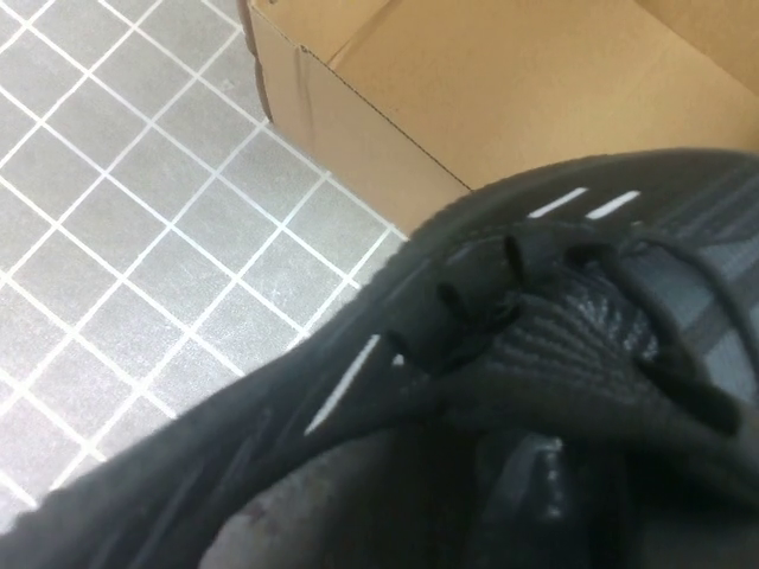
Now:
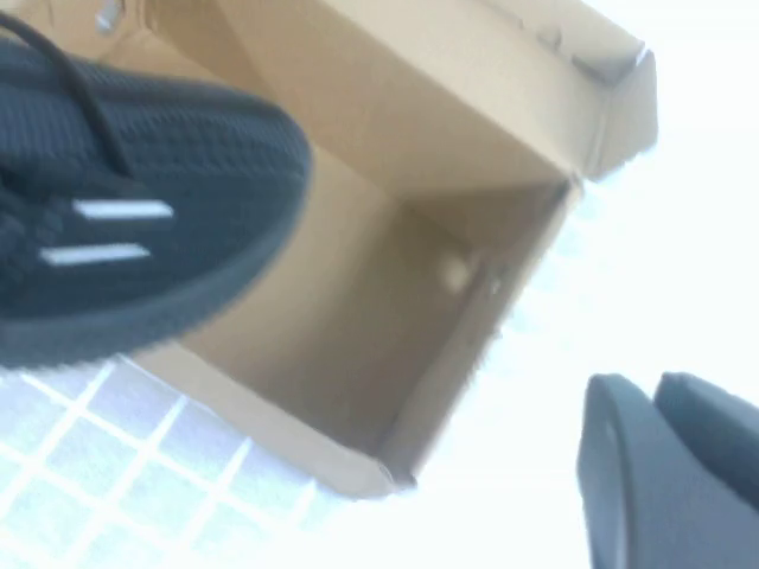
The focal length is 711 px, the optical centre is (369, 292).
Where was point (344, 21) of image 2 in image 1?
out of view
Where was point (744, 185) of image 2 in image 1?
out of view
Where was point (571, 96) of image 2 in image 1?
out of view
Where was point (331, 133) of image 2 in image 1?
[719, 32]
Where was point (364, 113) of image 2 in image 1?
out of view
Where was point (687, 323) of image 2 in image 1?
out of view
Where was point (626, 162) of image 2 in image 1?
out of view
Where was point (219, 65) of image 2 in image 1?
out of view
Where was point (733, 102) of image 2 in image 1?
out of view
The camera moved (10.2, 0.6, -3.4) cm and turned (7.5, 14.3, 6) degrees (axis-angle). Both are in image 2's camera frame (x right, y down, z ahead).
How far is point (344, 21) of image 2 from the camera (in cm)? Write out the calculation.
Match in image 1: out of view, so can't triangulate
Depth by eye ≈ 40.4 cm
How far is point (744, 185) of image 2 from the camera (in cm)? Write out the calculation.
Match in image 1: out of view, so can't triangulate
Depth by eye ≈ 62.1 cm
